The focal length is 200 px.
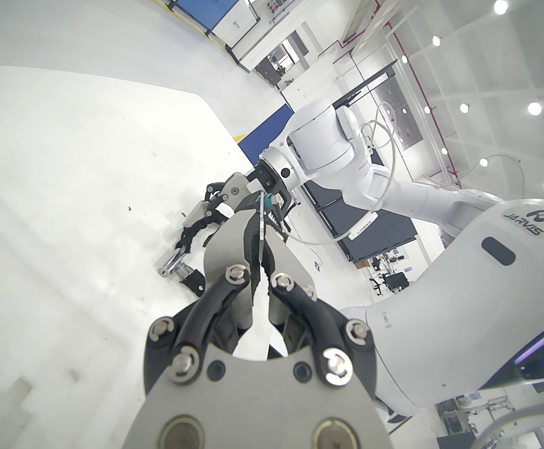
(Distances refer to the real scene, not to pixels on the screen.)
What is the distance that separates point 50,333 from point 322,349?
234 mm

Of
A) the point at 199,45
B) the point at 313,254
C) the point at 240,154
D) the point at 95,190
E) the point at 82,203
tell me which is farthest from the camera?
the point at 199,45

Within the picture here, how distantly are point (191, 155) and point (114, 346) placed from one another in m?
0.424

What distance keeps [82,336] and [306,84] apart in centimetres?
702.2

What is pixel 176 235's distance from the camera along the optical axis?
0.337 meters

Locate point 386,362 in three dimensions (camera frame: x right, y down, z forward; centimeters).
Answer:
(23.8, 25.2, 36.6)

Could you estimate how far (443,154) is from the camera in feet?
17.279

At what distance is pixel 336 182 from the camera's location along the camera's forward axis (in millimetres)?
371

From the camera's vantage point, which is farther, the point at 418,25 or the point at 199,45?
the point at 418,25

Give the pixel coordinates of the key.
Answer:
(261, 239)

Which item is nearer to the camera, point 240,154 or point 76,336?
point 76,336

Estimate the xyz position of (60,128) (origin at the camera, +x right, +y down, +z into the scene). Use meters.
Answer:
(-0.272, -0.136, 0.257)

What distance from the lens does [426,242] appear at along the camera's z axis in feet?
16.355

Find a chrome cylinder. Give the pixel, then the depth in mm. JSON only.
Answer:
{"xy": [169, 265], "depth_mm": 285}

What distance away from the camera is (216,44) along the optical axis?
424.7cm

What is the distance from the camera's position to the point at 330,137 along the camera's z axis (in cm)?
28.8

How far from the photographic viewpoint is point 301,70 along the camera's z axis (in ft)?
18.183

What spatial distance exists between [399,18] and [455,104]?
91.68 inches

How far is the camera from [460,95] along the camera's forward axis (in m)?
3.894
